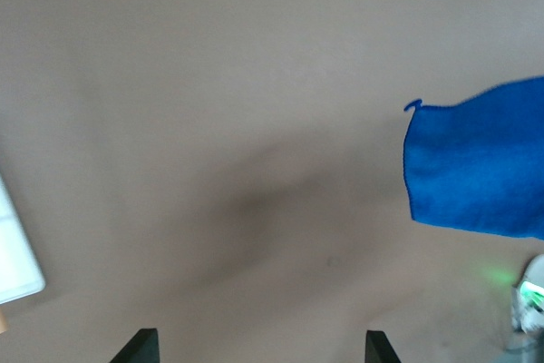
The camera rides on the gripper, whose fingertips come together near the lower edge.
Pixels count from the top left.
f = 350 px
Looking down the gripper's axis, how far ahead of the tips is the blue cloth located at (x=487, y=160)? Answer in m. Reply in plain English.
The axial distance from the jaws to the blue cloth located at (x=487, y=160) is 0.140 m.
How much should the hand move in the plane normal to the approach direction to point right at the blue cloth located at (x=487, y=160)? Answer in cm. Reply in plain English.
To line the gripper up with the blue cloth located at (x=487, y=160) in its own frame, it should move 18.2 cm right and 10.0 cm up.
